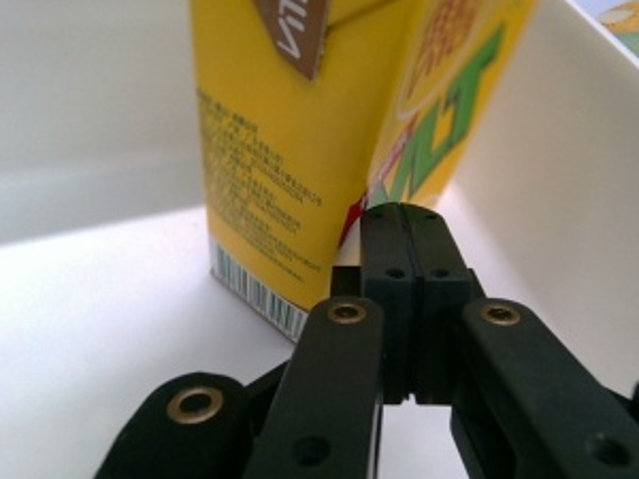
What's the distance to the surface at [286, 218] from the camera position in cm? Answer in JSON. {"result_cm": 9.4}
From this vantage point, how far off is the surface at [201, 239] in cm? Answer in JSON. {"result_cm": 15.7}
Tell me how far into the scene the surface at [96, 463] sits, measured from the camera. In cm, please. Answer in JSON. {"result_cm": 11.8}
